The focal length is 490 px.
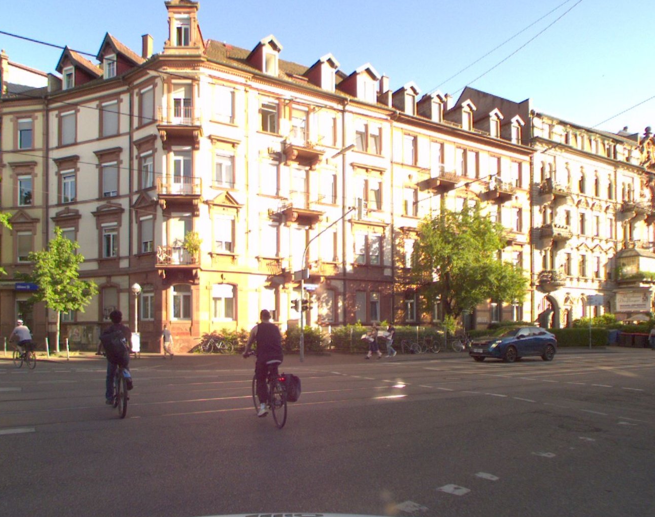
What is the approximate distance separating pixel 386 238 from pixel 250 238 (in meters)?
9.84

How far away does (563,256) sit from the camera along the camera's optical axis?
4424 centimetres

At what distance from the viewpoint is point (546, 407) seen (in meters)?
9.46

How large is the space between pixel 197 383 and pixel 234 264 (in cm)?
1492

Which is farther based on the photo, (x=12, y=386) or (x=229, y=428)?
(x=12, y=386)

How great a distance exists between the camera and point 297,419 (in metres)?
7.34

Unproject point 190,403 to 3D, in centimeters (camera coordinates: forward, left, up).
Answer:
(903, 269, -277)

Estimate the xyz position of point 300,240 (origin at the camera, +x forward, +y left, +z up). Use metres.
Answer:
(30.18, 1.79, 0.99)

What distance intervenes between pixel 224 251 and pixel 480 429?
21690 millimetres

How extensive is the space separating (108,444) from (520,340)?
2050 cm

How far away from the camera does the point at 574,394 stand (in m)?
11.3

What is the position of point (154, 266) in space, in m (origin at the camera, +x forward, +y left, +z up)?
(26.13, 9.51, -0.43)

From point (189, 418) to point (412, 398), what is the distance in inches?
190

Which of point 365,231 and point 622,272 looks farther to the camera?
point 622,272

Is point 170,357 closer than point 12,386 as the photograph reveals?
No

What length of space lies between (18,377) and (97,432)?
9.26 metres

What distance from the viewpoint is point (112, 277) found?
27841mm

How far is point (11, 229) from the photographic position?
29.8 meters

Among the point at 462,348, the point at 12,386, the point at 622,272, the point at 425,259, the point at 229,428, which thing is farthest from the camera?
the point at 622,272

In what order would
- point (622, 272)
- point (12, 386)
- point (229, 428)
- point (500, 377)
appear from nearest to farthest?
point (229, 428), point (12, 386), point (500, 377), point (622, 272)

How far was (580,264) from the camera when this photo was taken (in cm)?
4572

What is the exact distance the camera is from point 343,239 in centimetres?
3184

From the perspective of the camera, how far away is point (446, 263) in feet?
100
